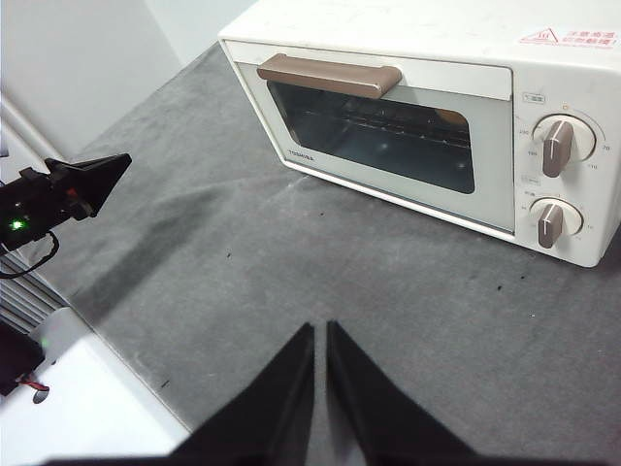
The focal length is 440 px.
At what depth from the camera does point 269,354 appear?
418 millimetres

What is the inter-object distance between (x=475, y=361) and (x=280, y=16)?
0.34 meters

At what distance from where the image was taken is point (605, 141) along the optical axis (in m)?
0.26

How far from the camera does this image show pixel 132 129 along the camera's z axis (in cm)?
80.8

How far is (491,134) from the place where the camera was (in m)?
0.31

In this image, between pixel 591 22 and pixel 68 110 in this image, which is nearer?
pixel 591 22

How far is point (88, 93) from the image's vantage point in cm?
145.5

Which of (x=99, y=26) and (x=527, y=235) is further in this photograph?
(x=99, y=26)

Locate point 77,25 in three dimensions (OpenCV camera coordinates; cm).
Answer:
(-74.3, -63.6, 135.2)

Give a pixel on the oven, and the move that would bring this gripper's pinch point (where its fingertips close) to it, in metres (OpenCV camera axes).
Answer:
[428, 126], offset (0.087, -0.113, 0.225)

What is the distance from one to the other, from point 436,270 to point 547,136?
181 mm

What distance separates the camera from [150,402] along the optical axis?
42.3 cm

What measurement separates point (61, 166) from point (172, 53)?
49.77 inches

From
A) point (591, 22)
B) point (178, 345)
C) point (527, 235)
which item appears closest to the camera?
point (591, 22)

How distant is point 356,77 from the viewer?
1.059 feet

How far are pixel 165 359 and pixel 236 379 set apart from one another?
0.295 feet

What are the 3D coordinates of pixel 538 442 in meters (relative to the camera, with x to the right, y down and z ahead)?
(0.154, 0.147, 0.307)

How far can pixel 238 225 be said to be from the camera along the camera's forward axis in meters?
0.55
